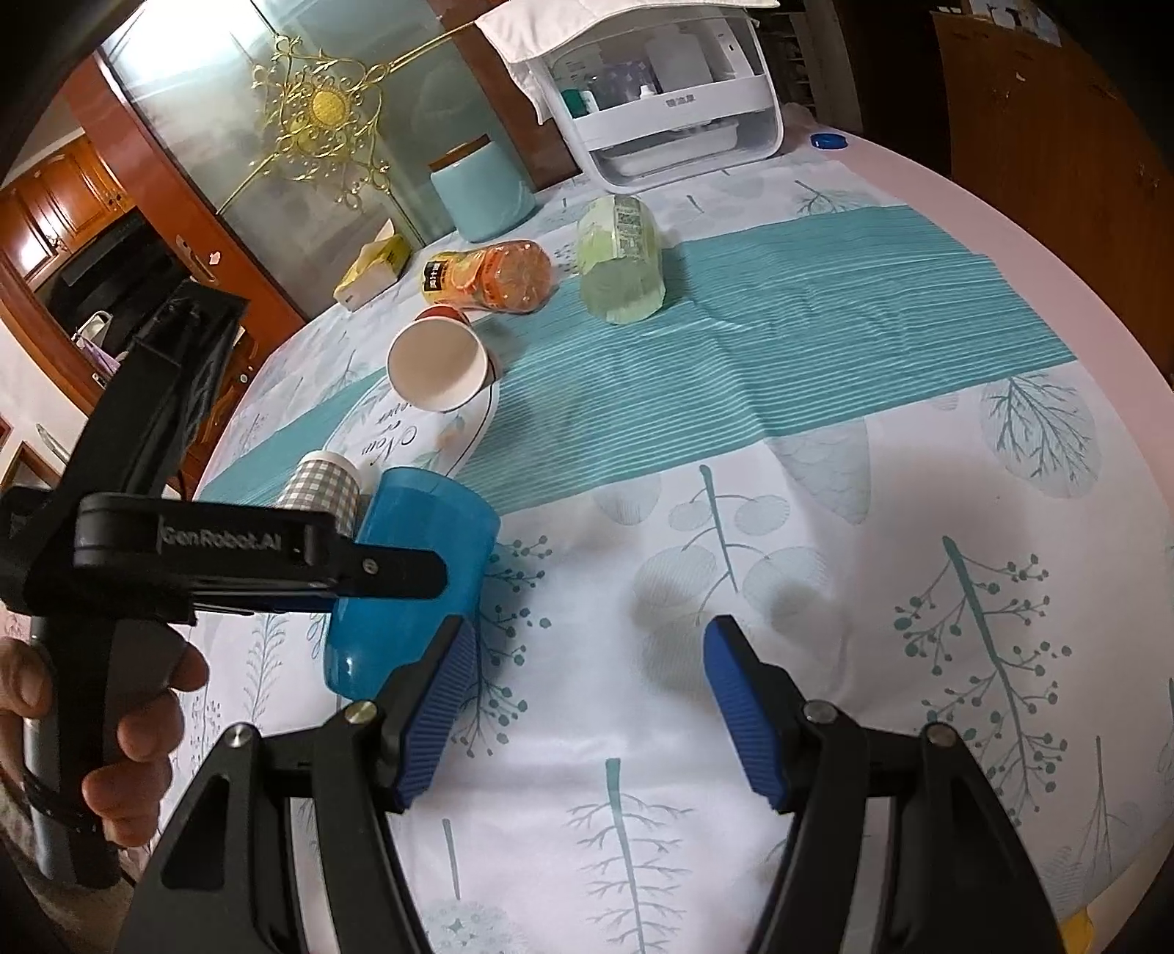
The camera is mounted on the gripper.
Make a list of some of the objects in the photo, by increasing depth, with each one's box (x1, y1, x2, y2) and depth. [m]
1. green plastic bottle: [577, 195, 666, 324]; 0.250 m
2. checkered paper cup: [275, 451, 360, 537]; 0.260 m
3. white paper cup: [387, 306, 496, 412]; 0.295 m
4. light blue canister: [429, 135, 537, 243]; 0.455 m
5. yellow tissue pack: [334, 221, 412, 312]; 0.535 m

